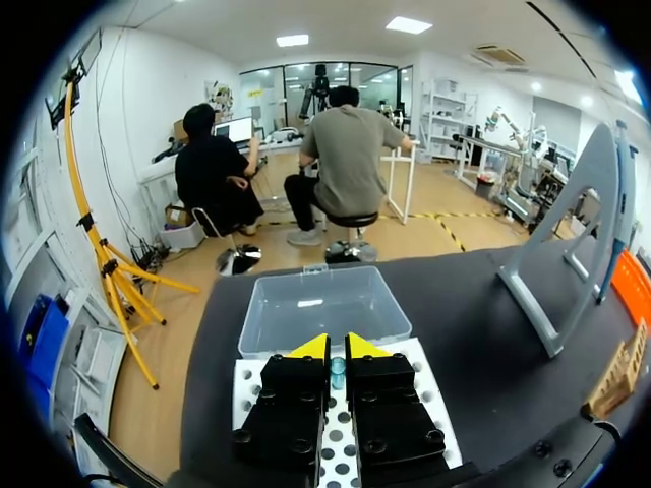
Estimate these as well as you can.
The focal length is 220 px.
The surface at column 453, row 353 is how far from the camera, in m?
It's 0.186m away.
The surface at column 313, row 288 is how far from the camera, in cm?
It's roughly 22.8cm from the lens.
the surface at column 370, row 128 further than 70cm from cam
Yes
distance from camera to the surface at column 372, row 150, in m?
Its depth is about 1.050m.
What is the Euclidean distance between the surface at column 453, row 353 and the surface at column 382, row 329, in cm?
Estimated: 8.3cm.
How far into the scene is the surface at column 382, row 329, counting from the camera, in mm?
205mm or so.
